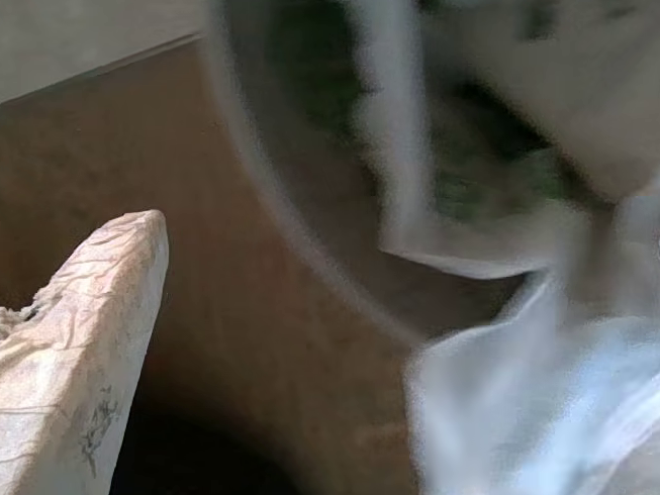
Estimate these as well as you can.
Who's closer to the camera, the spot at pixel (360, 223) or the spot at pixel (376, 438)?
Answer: The spot at pixel (360, 223)
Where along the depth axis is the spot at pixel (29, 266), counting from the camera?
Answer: Around 67.9cm
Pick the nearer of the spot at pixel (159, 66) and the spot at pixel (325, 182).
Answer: The spot at pixel (325, 182)
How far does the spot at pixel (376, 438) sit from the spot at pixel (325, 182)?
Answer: Around 45.6cm
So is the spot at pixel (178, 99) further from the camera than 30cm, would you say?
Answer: Yes
